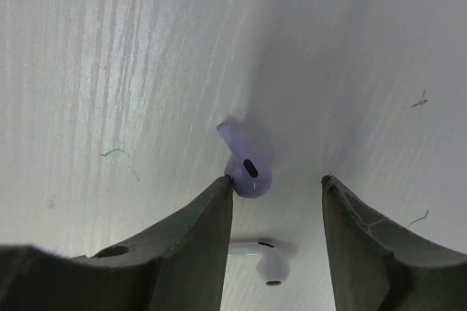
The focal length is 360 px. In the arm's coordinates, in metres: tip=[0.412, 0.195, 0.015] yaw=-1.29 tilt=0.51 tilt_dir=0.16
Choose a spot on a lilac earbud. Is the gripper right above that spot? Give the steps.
Lilac earbud: pixel (251, 173)
Where the gripper would land: (276, 178)
Offset right in the picture ~ -0.010 m
Offset up in the picture ~ 0.004 m
Picture right, in the arm's axes = (cos(yaw), sin(yaw)) = (cos(-1.29), sin(-1.29)) = (0.277, -0.961)
Picture up, in the arm's axes = (-sin(yaw), cos(yaw)) = (0.961, 0.277)
Move = offset right * picture right + offset up * picture up = -0.010 * (0.277, -0.961) + 0.004 * (0.961, 0.277) = (0.001, 0.011) m
Goal = tip + move = (0.412, 0.195) + (0.001, 0.011) = (0.413, 0.206) m
Length of the move = sqrt(0.001**2 + 0.011**2) = 0.011 m
Lined up (within 0.02 m)? 0.011 < 0.02, so yes
